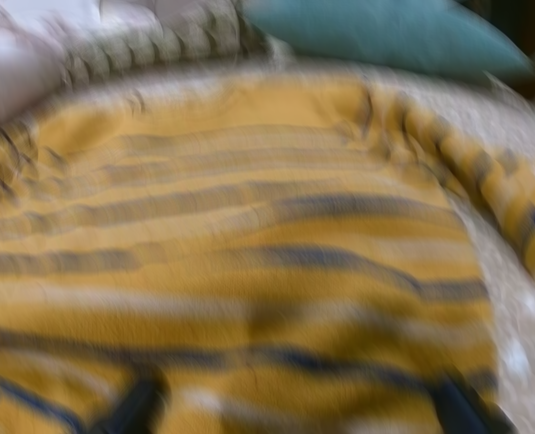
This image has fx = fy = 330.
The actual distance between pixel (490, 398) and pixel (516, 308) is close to 5.8 centimeters.
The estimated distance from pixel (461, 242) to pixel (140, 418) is 14.9 centimeters.
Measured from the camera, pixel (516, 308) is 11.6 centimeters away.
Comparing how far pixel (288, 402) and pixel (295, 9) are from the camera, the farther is pixel (295, 9).
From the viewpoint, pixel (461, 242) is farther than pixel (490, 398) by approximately 5.7 centimeters.
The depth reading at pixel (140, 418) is 7.9 centimeters.
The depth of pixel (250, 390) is 8.5 centimeters.
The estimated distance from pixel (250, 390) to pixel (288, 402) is 1.1 centimeters.
